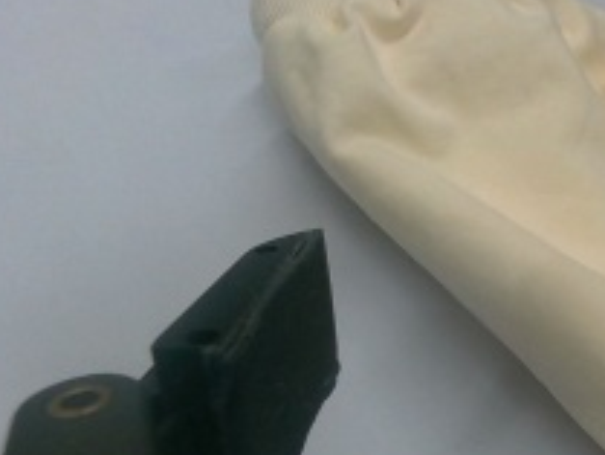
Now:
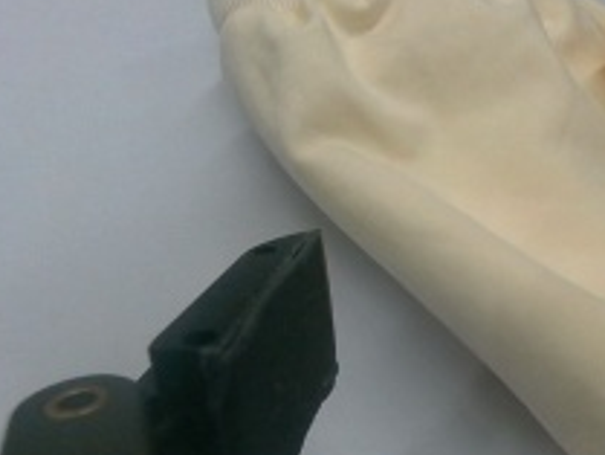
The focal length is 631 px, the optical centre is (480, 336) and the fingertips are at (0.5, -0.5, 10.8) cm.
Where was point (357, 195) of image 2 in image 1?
[390, 188]
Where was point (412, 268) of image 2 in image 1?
[440, 253]
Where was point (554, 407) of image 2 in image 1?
[574, 382]
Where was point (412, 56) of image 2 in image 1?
[441, 63]
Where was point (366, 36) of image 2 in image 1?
[398, 43]
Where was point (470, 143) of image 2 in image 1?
[494, 142]
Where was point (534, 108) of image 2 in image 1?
[554, 112]
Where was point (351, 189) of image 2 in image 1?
[385, 183]
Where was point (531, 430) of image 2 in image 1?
[550, 408]
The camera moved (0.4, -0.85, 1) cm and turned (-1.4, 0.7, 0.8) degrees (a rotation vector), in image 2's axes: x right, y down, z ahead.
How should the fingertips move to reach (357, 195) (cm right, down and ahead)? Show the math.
Match in image 1: (390, 188)
Lens distortion: small
Without the rotation = (390, 188) rotated by (1.4, -0.7, -0.8) degrees = (379, 173)
Shift in x = 379 − 357 = 22 px
Pixels from centre = 379 − 480 = -101 px
Depth = (focal length × move right − pixels from centre × move ahead) / shift = (631 × 0.4 − (-101) × 1) / 22 = (252.4 − (-101)) / 22 = 353.4 / 22 = 16.1 cm
Right of the camera = (x − centre x) × depth / focal length = (357 − 480) × 16.1 / 631 = -3.1 cm
Down from the camera = (y − centre y) × depth / focal length = (195 − 336) × 16.1 / 631 = -3.6 cm
From the fingertips = (right, down, depth) − fingertips = (-3.1, -3.6, 16.1) − (0.5, -0.5, 10.8) = (-3.6, -3.1, 5.3) cm
Between the fingers? no
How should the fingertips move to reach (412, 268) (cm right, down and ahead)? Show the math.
Match in image 1: (440, 253)
Lens distortion: small
Without the rotation = (440, 253) rotated by (1.4, -0.7, -0.8) degrees = (431, 238)
Shift in y = 238 − 268 = -30 px
Pixels from centre = 238 − 336 = -98 px
Depth = (focal length × move down − pixels from centre × move ahead) / shift = (631 × (-0.85) − (-98) × 1) / (-30) = (-536.35 − (-98)) / (-30) = -438.35 / (-30) = 14.6 cm
Right of the camera = (x − centre x) × depth / focal length = (412 − 480) × 14.6 / 631 = -1.6 cm
Down from the camera = (y − centre y) × depth / focal length = (268 − 336) × 14.6 / 631 = -1.6 cm
From the fingertips = (right, down, depth) − fingertips = (-1.6, -1.6, 14.6) − (0.5, -0.5, 10.8) = (-2.1, -1.1, 3.8) cm
Between the fingers? no
